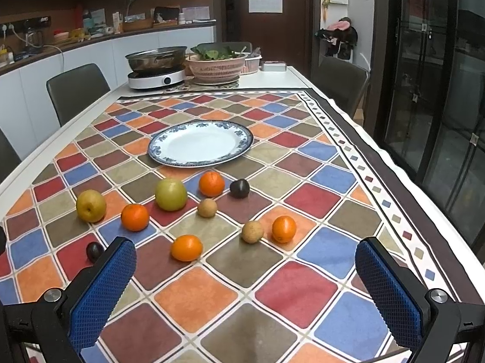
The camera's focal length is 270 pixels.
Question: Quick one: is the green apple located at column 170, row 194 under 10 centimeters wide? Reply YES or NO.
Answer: YES.

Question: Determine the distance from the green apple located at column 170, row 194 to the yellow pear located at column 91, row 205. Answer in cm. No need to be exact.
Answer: Approx. 12 centimeters.

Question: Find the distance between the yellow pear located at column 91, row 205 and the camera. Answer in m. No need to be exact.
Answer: Approx. 0.32 meters.

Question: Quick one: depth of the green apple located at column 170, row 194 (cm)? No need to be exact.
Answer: Approx. 36 centimeters.

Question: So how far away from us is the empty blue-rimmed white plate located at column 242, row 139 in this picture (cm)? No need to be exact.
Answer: Approx. 55 centimeters.

